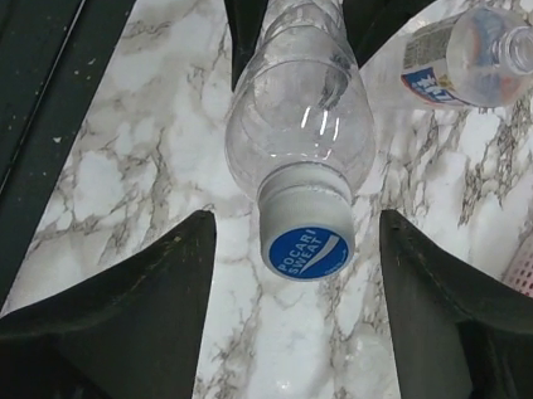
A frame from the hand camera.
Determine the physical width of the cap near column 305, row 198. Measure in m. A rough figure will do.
It's about 0.03 m across.
